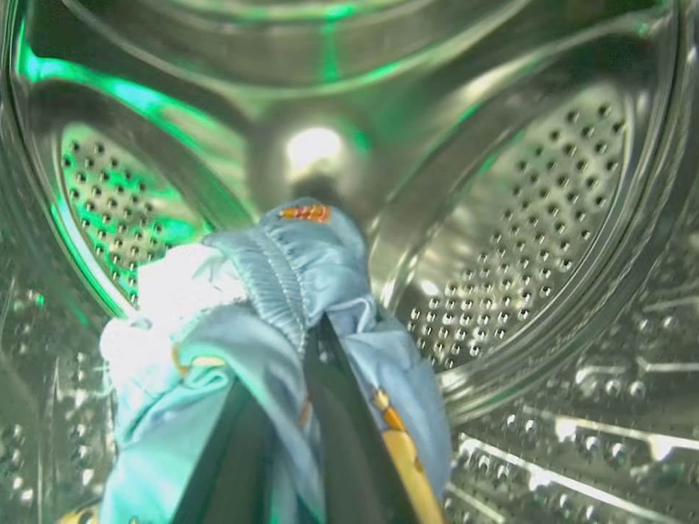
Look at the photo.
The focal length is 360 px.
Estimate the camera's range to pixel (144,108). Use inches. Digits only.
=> 10.3
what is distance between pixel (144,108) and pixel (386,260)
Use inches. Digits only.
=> 9.2
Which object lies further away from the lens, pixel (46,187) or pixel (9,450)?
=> pixel (46,187)
